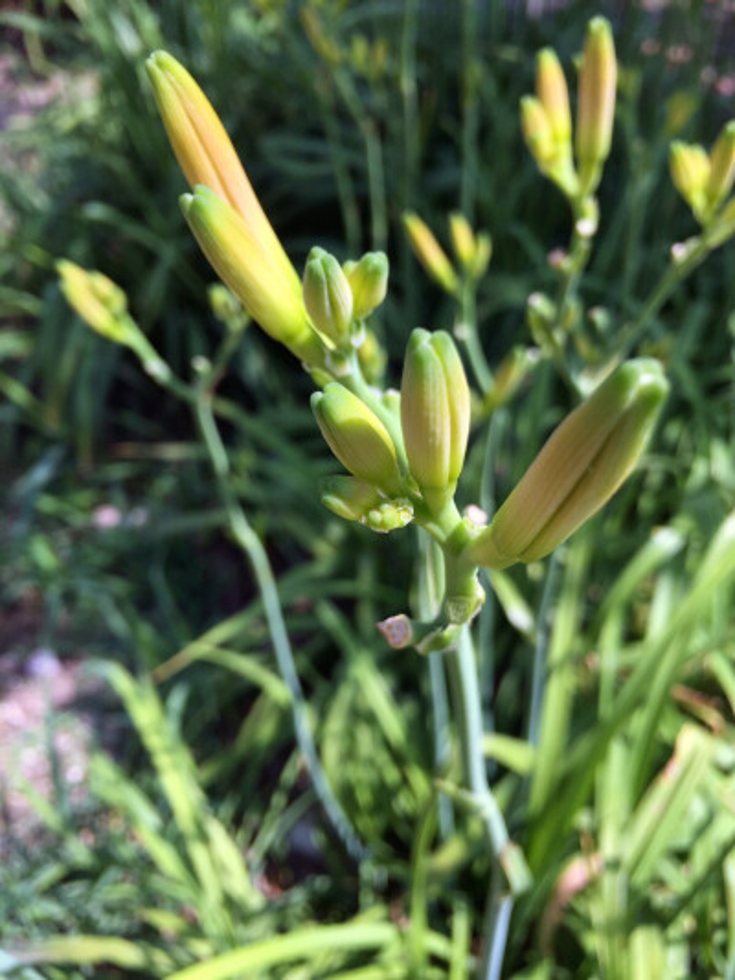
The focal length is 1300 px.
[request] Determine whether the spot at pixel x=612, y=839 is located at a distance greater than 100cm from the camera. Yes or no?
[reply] No
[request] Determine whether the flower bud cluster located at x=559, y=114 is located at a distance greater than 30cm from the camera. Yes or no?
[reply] Yes
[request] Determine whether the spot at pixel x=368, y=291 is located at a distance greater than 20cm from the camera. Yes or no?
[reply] Yes
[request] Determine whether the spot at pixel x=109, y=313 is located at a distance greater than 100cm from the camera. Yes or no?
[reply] No
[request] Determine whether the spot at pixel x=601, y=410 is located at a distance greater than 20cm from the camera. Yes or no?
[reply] Yes
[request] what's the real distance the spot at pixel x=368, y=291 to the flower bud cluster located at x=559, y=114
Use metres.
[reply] 0.204
